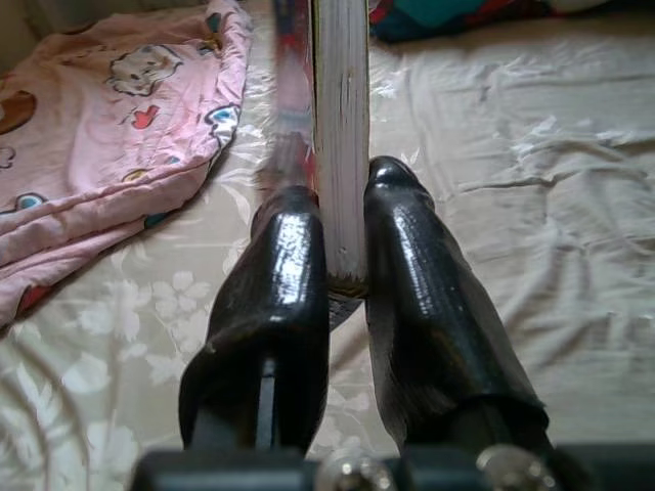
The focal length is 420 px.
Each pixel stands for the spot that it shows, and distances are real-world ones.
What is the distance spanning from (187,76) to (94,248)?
489mm

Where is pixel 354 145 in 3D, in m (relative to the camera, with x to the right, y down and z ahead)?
(0.006, -0.017, 0.073)

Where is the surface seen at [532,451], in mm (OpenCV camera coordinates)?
(32, 31, 61)

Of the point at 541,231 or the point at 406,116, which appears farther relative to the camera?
the point at 406,116

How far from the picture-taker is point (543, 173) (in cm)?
60.1

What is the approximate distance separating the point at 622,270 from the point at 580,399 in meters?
0.18

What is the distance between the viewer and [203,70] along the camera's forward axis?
0.90 m

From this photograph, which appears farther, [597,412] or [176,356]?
[176,356]

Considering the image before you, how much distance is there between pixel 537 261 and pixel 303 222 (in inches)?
19.87

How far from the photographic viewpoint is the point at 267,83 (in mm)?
877

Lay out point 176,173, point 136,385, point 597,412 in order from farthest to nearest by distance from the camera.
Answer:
point 176,173 → point 136,385 → point 597,412

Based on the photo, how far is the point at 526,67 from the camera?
79.7cm

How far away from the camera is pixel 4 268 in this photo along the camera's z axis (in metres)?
0.54

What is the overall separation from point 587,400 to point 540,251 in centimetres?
18.7

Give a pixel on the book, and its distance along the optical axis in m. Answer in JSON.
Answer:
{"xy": [341, 133], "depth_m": 0.072}

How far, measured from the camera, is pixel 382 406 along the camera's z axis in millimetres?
79

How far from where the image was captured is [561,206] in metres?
0.55

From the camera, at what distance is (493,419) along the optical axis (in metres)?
0.07
